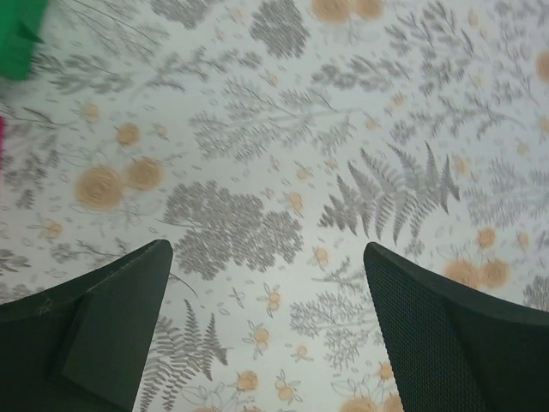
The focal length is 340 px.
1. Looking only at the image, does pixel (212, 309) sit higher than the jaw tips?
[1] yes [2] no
[2] no
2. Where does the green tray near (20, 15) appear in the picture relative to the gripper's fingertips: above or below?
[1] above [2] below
[1] above
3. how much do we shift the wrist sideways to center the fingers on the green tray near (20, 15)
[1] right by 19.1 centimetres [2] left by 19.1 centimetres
[2] left by 19.1 centimetres
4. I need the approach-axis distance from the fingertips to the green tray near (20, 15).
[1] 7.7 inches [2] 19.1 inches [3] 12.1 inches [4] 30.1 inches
[1] 7.7 inches
